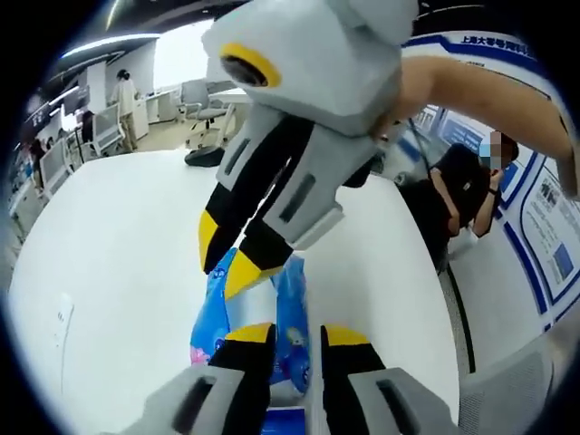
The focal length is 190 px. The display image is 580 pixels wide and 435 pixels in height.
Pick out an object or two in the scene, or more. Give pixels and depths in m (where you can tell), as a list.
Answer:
- soft blue-and-white plastic packet [293,331]: 0.131 m
- white tabletop [109,272]

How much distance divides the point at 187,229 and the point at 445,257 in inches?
40.47

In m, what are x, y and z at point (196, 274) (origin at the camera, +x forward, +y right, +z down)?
(0.201, -0.123, 0.045)

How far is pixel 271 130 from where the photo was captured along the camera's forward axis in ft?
0.30

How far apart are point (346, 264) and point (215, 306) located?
0.18m

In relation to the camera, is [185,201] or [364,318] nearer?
[364,318]

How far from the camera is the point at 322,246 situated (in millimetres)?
262

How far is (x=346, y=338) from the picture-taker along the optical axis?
88 mm

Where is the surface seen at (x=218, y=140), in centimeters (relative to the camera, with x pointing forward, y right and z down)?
(178.2, -88.3, -105.1)

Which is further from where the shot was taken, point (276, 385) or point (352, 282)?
point (352, 282)

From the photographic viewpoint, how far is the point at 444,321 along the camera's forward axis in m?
0.20

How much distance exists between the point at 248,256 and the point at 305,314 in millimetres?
82

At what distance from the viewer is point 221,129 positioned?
1.63 meters

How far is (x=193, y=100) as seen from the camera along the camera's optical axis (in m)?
1.78

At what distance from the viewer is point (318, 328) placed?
18.6 cm

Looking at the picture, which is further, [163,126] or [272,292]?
[163,126]

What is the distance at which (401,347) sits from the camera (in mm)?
176

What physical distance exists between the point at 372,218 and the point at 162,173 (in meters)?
0.45
